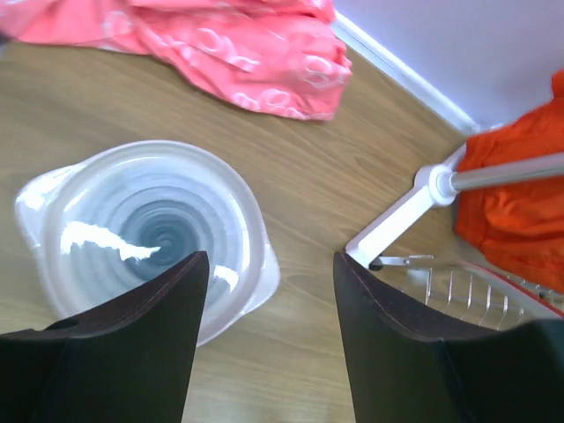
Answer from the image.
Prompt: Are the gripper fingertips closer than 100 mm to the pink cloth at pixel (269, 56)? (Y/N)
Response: N

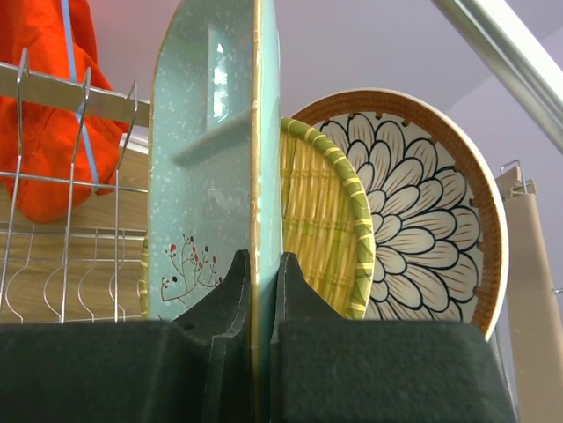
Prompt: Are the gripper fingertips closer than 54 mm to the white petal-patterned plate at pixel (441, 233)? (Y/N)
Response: N

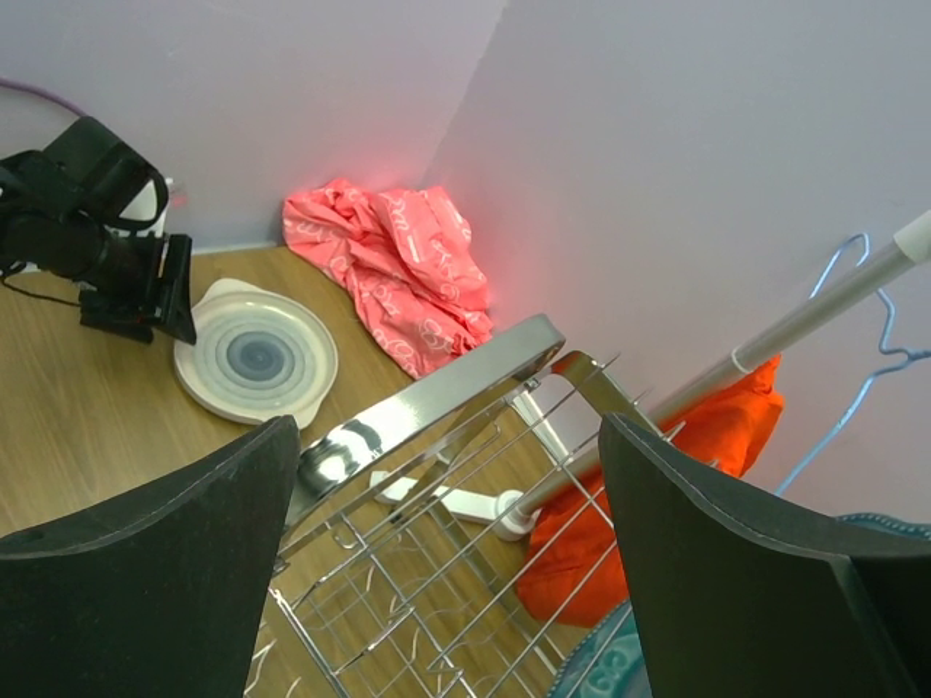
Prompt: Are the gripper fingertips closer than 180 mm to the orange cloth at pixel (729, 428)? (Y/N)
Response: N

